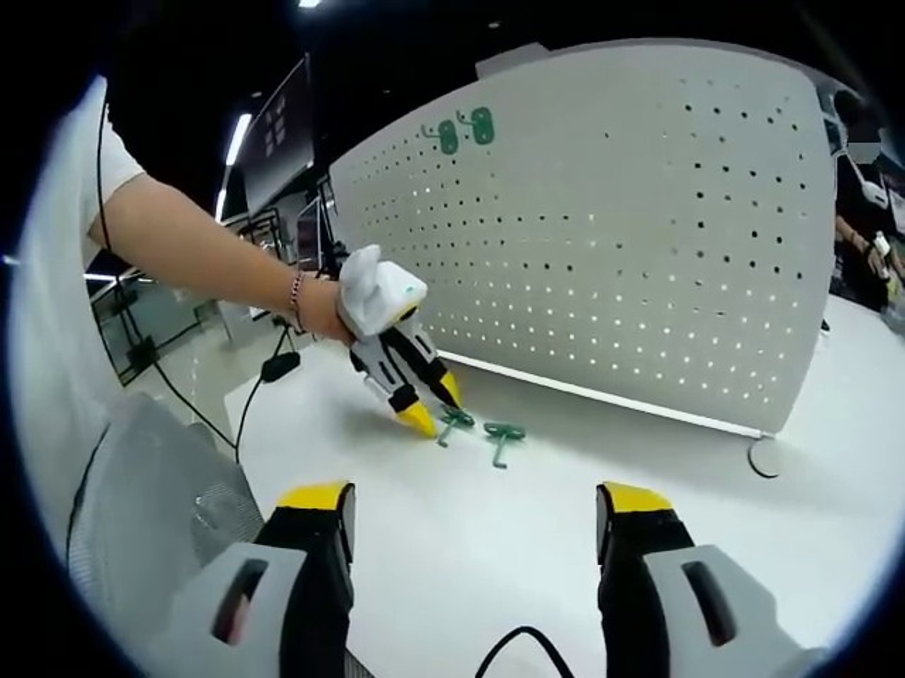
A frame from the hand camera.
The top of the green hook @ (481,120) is 33 cm above the table.
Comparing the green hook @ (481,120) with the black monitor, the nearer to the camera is the green hook.
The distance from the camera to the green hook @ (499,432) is 30 cm.
